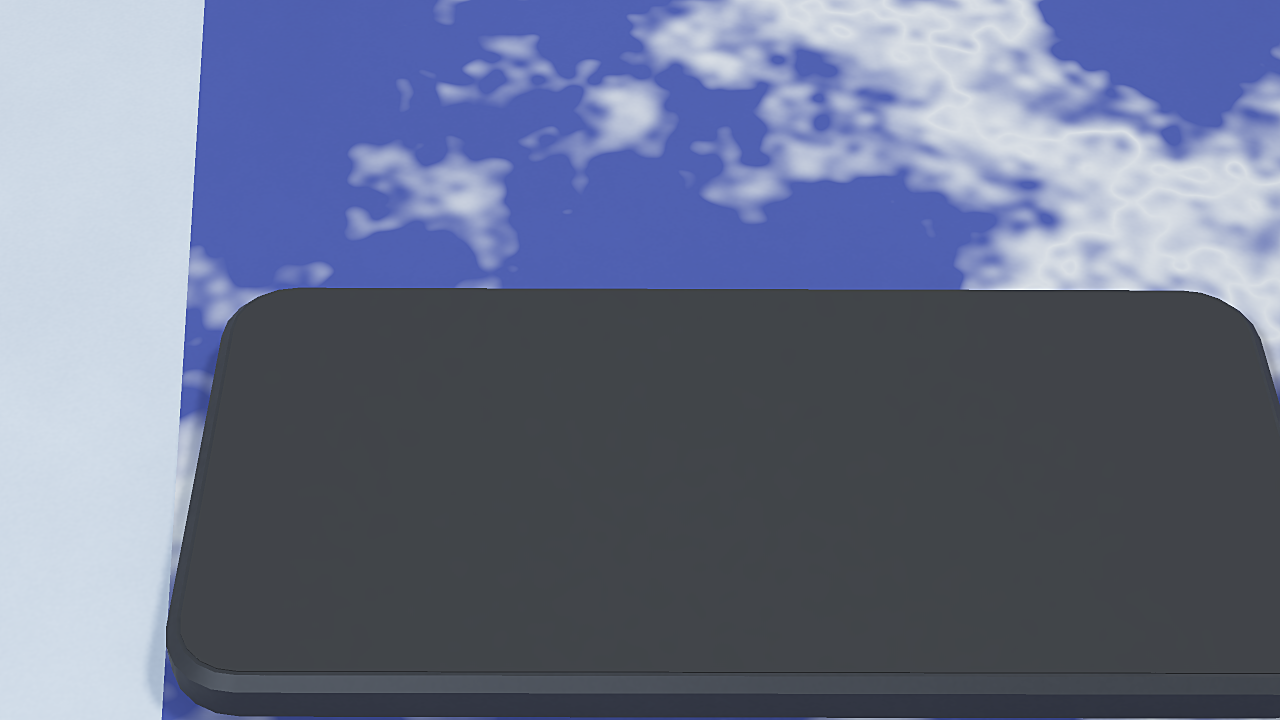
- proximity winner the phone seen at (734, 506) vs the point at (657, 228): phone seen at (734, 506)
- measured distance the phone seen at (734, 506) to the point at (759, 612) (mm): 17
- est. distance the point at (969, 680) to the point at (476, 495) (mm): 68
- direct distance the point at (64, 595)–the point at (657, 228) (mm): 105
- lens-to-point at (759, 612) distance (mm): 267
